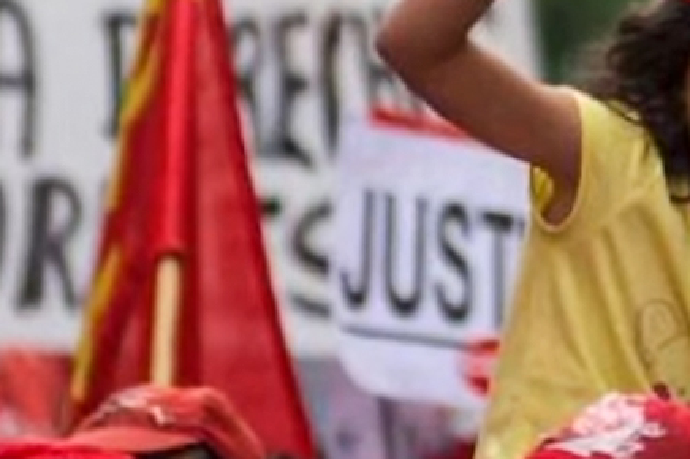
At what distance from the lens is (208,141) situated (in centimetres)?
1598

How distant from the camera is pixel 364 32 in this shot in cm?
1880

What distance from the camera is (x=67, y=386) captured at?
17617mm

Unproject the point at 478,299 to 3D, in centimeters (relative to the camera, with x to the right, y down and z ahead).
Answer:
(21, 11, 1683)

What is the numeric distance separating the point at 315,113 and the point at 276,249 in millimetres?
395

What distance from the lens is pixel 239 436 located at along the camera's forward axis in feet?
46.3

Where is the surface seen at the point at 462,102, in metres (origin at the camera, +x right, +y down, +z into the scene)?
(0.14, -0.16, 12.75)

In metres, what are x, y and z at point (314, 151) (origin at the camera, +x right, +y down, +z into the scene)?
(-0.05, -0.14, 18.62)

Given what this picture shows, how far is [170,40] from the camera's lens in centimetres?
1609

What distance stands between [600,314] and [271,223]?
17.9 feet

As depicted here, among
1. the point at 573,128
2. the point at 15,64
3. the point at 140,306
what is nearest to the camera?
the point at 573,128

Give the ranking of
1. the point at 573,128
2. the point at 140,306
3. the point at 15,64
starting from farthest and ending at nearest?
the point at 15,64 > the point at 140,306 > the point at 573,128

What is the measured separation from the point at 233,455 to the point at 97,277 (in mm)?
1978

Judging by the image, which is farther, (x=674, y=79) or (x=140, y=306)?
(x=140, y=306)

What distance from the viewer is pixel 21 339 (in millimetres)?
18185

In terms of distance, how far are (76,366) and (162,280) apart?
25cm

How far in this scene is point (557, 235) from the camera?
13.0 m

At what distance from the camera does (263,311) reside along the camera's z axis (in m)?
15.7

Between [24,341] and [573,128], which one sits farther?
[24,341]

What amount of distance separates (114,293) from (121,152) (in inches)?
13.6

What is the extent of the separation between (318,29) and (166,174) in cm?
300

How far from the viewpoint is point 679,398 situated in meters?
13.0

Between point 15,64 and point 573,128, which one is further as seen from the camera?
point 15,64
